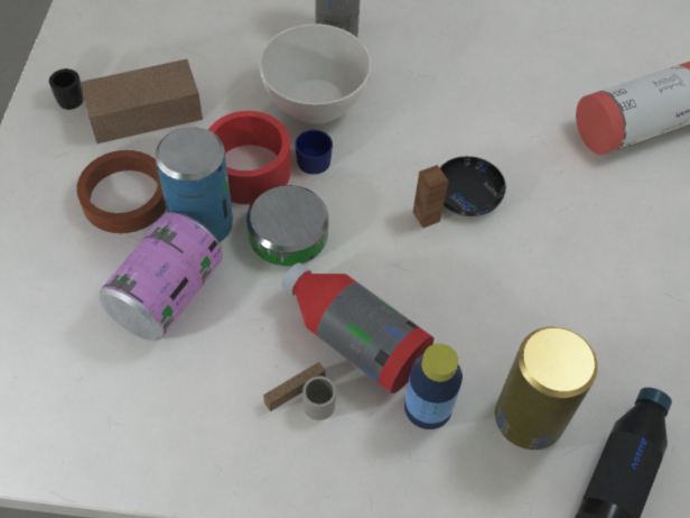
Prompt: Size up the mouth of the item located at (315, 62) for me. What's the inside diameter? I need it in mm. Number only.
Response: 120

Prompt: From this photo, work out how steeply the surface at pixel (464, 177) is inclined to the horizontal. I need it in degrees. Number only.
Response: 0

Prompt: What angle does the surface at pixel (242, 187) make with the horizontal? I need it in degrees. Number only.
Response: 90

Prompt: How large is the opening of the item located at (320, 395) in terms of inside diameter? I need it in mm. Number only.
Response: 25

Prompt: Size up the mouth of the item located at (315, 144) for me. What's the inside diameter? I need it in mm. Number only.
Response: 38

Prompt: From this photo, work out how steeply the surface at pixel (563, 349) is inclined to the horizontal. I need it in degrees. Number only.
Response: 0

